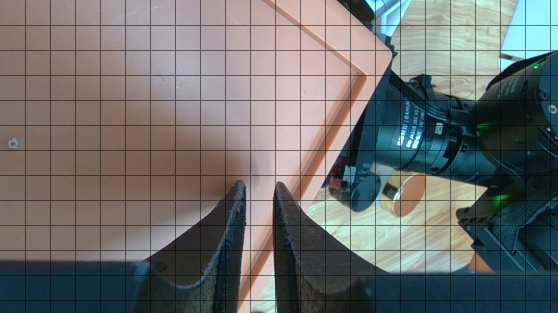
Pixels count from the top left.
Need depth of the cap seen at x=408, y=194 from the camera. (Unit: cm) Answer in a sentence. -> The camera is 43.5 cm from the cap seen at x=408, y=194.
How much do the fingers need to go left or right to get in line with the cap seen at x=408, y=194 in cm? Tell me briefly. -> About 16.0 cm to the right.
